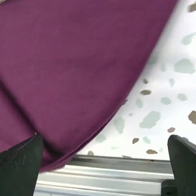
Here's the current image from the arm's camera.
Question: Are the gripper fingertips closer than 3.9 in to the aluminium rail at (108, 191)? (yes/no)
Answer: no

